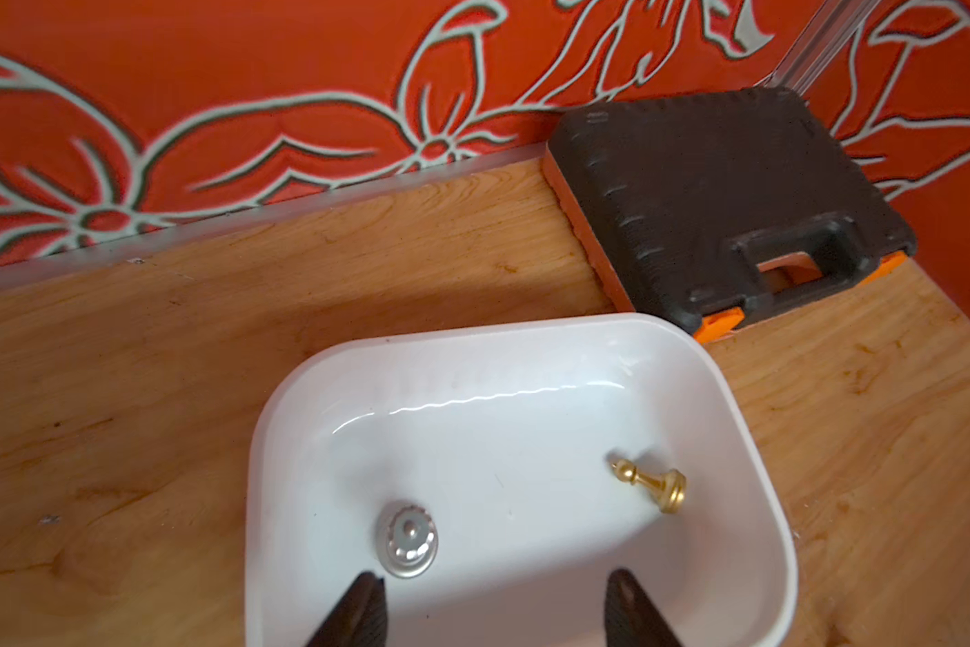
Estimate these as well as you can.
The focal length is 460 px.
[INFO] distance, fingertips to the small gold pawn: 20.5 cm
